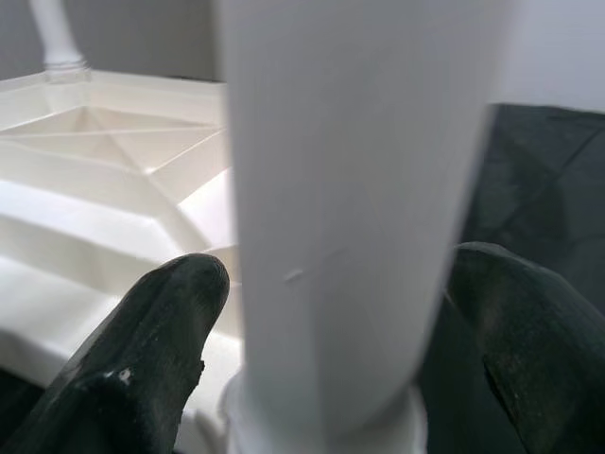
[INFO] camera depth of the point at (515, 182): 25.4 centimetres.
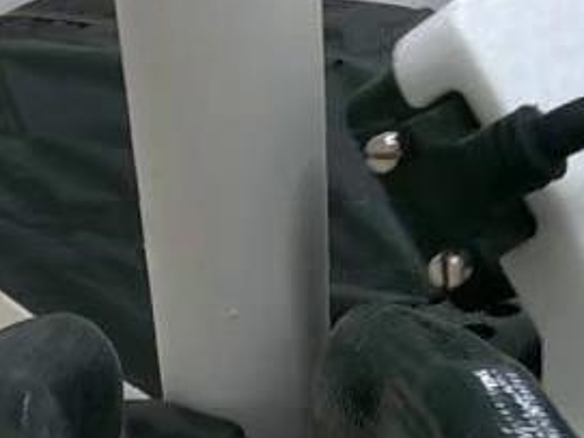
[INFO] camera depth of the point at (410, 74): 14.1 centimetres.
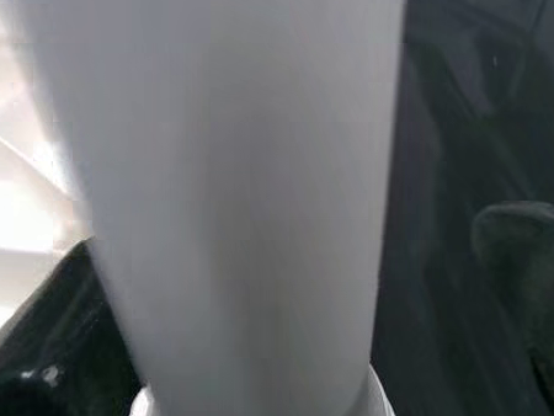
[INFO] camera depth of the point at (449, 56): 26.7 centimetres.
